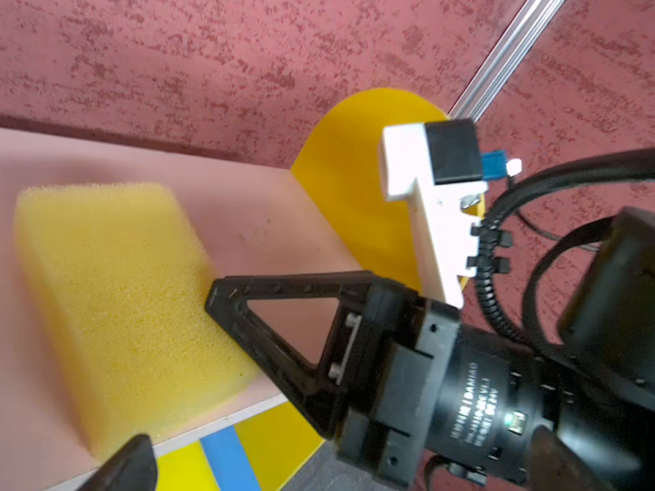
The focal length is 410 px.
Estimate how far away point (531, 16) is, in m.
0.622
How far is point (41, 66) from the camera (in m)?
0.318
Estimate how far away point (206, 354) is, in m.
0.185
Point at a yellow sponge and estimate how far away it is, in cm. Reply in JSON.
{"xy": [119, 273], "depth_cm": 18.3}
